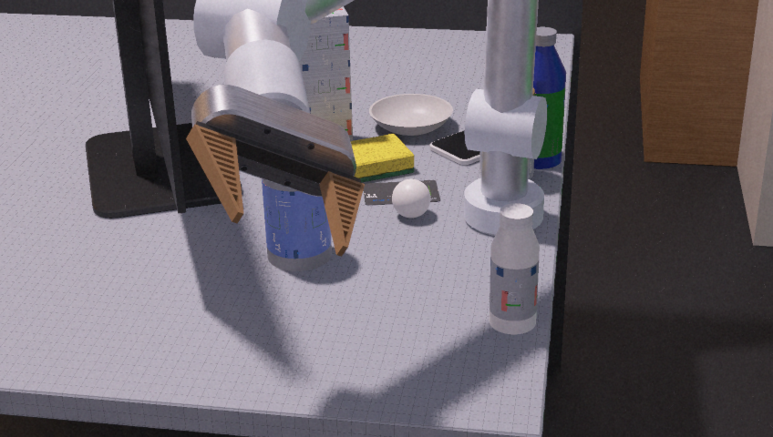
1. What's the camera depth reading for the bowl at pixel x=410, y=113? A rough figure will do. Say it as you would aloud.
one hundred fifty-eight centimetres
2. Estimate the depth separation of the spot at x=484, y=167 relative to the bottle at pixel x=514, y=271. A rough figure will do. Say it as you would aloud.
nineteen centimetres
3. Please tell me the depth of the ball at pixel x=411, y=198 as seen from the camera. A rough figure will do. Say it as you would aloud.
one hundred thirty-one centimetres
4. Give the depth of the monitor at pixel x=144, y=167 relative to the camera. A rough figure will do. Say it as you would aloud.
one hundred forty-two centimetres
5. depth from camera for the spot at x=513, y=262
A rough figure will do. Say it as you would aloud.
one hundred ten centimetres
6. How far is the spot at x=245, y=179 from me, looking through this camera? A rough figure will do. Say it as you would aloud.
one hundred forty-three centimetres
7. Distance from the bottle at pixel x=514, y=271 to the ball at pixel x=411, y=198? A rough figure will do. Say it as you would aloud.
twenty-four centimetres
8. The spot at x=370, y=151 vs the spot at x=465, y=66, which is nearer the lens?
the spot at x=370, y=151
